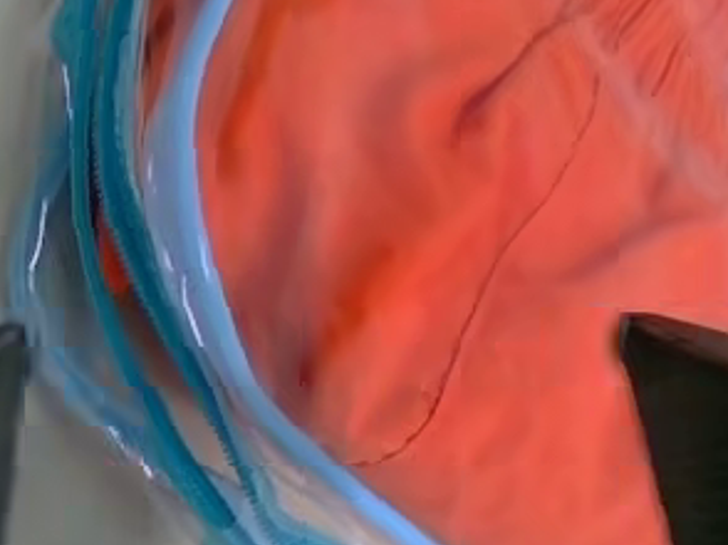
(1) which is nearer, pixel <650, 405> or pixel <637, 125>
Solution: pixel <650, 405>
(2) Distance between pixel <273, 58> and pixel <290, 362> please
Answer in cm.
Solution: approximately 4.7 cm
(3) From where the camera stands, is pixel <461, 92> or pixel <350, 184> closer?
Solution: pixel <350, 184>
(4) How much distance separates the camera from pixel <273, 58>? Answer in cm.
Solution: approximately 14.7 cm
